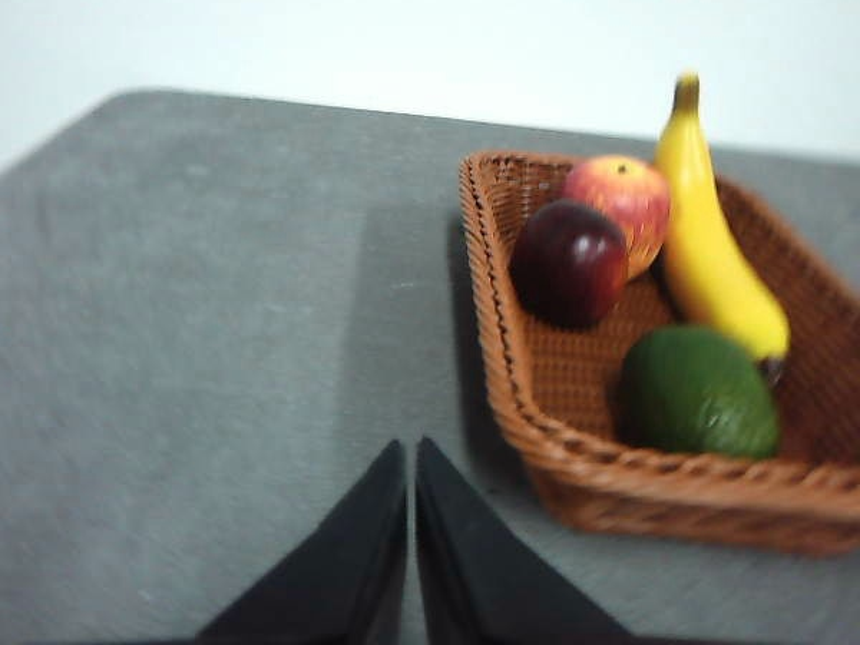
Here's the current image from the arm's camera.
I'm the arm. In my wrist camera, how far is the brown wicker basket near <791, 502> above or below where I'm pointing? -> 61 millimeters down
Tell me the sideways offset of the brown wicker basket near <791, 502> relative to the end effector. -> 119 millimeters to the right
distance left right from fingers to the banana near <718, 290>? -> 161 millimeters to the right
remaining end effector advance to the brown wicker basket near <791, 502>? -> 67 millimeters
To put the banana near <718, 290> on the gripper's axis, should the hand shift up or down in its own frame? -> down
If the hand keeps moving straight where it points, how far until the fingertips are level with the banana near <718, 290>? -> 221 millimeters
